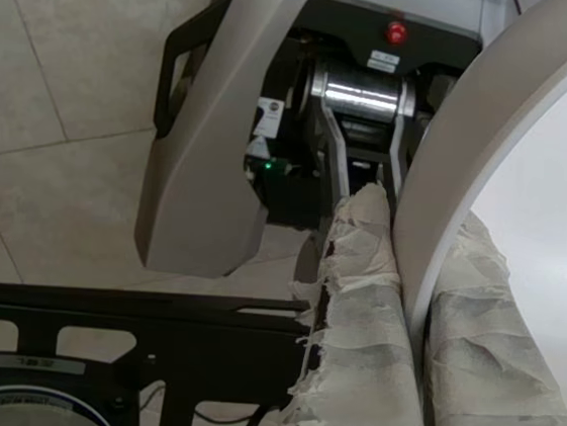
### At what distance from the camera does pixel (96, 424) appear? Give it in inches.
roughly 11.8 in

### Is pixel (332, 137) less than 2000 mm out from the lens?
yes

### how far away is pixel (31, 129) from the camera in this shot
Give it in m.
roughly 1.197 m

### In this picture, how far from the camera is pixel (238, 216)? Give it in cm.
roughly 103.6 cm

